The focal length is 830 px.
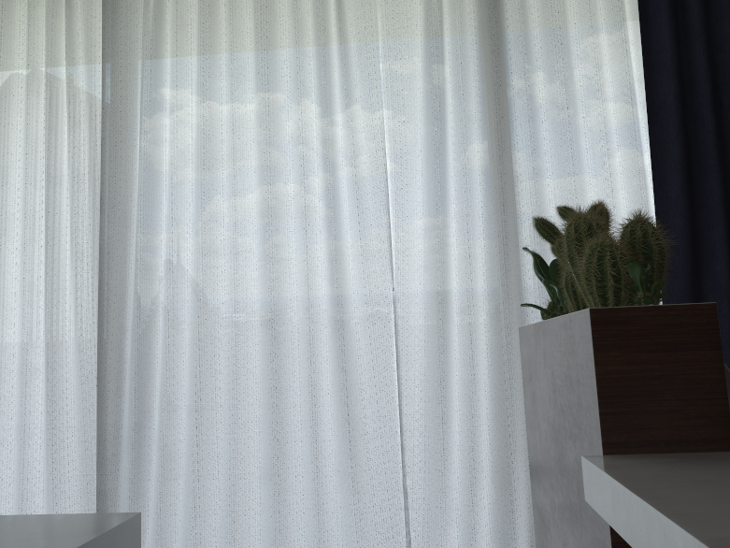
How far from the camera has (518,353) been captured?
9.63ft

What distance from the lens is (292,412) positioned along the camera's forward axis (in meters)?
3.01

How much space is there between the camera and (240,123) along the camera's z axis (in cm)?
311

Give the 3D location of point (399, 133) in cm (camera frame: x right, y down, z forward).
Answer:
(13, -52, 304)

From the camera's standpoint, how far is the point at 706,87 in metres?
2.89

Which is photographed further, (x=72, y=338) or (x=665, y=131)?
(x=72, y=338)

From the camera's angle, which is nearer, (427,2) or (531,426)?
(531,426)

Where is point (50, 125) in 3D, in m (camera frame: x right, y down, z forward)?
(-1.23, -0.58, 3.15)

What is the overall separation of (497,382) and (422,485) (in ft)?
1.45

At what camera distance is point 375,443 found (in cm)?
297

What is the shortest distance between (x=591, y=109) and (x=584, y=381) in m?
1.95

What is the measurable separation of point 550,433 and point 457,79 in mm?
1679

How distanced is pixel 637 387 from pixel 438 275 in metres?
1.75

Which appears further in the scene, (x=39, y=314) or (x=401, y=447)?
(x=39, y=314)

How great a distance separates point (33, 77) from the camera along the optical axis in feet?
10.5

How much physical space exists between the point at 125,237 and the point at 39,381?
0.63 metres

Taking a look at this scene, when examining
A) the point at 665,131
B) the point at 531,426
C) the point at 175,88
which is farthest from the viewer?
the point at 175,88

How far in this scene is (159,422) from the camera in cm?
303

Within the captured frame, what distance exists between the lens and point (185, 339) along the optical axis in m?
3.09

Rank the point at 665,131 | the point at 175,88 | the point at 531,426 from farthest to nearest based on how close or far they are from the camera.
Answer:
the point at 175,88 > the point at 665,131 > the point at 531,426

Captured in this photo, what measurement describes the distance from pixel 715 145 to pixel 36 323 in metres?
2.56

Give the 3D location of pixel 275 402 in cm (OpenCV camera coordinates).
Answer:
(-32, 45, 296)

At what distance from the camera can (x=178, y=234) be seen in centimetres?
309
